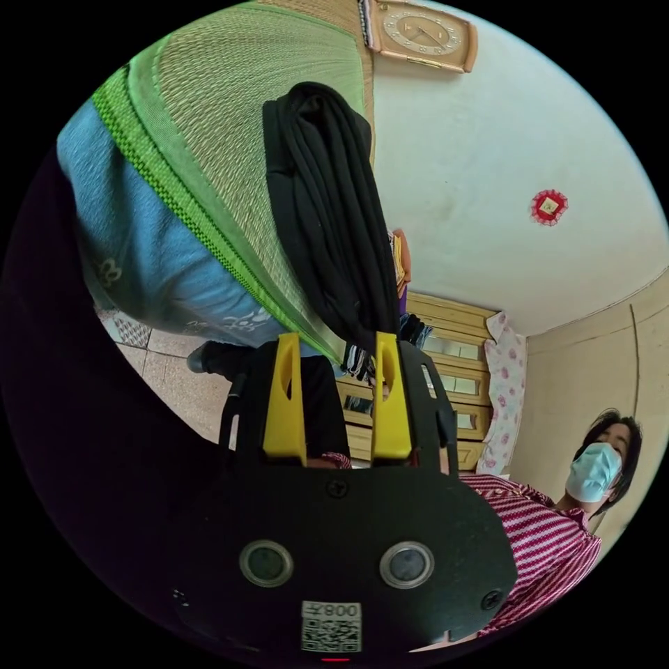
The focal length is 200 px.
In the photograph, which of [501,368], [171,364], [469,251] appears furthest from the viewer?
[501,368]

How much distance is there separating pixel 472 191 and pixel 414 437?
3.914 ft

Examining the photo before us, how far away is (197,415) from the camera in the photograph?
0.666 m

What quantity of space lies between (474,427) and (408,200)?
1912mm

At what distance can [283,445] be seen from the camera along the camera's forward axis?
6.4cm

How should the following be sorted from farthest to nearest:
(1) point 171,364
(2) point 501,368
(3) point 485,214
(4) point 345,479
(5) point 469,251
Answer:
(2) point 501,368
(5) point 469,251
(3) point 485,214
(1) point 171,364
(4) point 345,479

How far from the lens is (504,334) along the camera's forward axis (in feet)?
5.230

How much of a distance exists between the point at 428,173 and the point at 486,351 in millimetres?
1588

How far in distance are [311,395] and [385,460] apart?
34.1 cm

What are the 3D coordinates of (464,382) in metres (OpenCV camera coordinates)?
(1.215, 0.390, 1.635)

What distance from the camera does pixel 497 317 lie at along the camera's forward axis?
63.40 inches

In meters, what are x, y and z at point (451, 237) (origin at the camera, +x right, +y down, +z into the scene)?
(0.732, -0.669, 1.041)

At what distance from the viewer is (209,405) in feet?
2.424

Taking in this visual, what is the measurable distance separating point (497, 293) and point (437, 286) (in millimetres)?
585

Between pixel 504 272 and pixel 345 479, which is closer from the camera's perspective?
pixel 345 479

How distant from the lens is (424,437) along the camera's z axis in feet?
0.216

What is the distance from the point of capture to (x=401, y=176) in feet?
2.425

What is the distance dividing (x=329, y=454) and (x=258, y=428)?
0.968 ft

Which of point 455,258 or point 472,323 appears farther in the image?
point 472,323

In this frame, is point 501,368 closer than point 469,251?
No

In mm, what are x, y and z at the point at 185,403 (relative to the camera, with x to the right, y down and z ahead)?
(-588, 239, 607)

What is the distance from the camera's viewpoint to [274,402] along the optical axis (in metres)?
0.078

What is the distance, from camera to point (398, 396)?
0.081m
